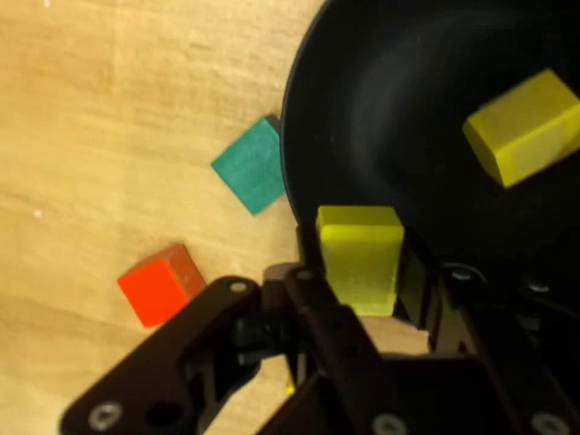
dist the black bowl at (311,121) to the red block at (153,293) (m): 0.141
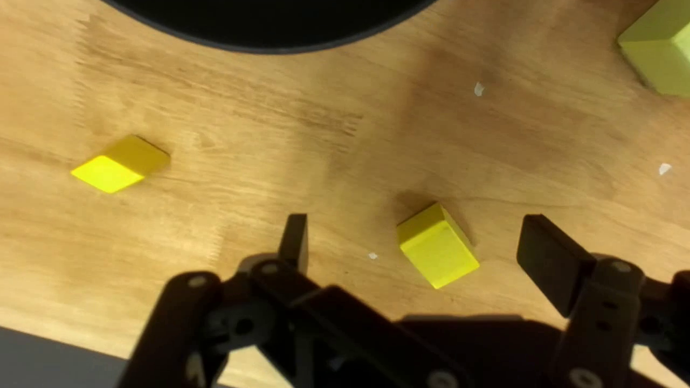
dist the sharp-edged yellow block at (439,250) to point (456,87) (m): 0.081
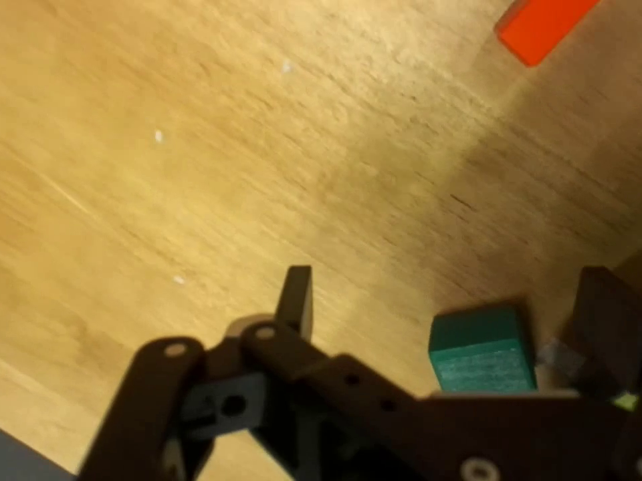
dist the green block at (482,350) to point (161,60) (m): 0.187
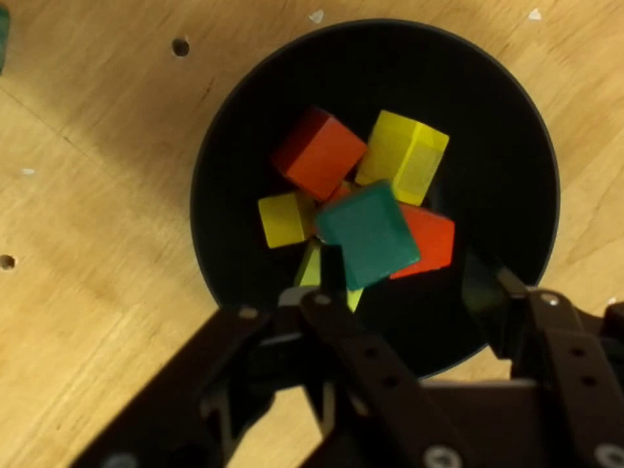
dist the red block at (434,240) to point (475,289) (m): 0.086
